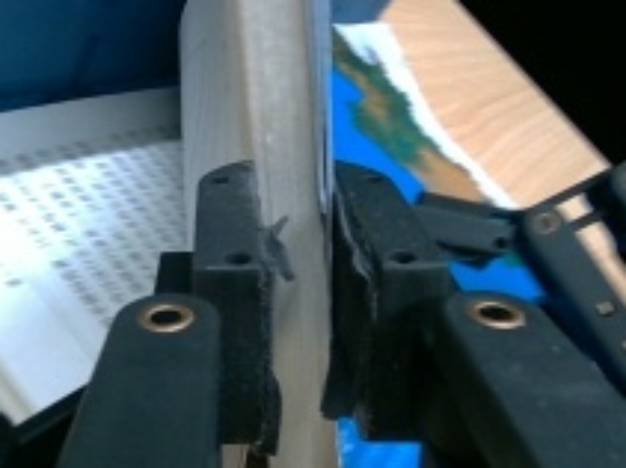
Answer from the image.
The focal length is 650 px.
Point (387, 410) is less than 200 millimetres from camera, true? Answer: Yes
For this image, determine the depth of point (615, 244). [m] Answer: 0.181
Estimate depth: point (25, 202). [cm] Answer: 15.9
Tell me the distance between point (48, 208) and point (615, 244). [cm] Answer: 15.1
